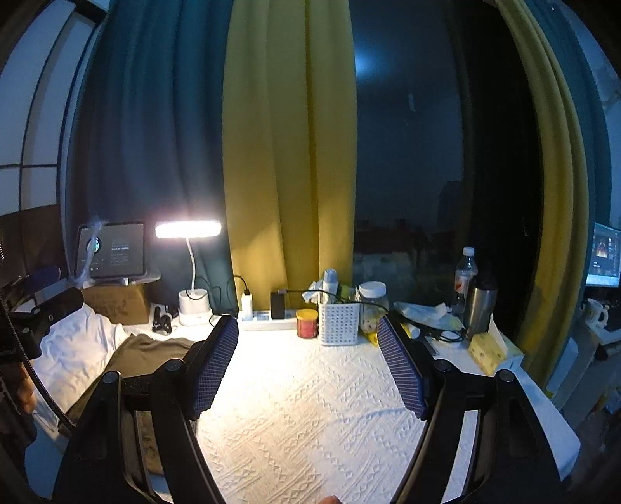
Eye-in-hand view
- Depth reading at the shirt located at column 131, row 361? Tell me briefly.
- Roughly 369 mm.
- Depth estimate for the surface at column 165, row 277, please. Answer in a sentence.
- It's roughly 639 mm from the lens.
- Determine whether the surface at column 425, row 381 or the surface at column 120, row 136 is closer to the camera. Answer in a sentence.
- The surface at column 425, row 381 is closer to the camera.
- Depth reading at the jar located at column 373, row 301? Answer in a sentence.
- It's about 532 mm away.
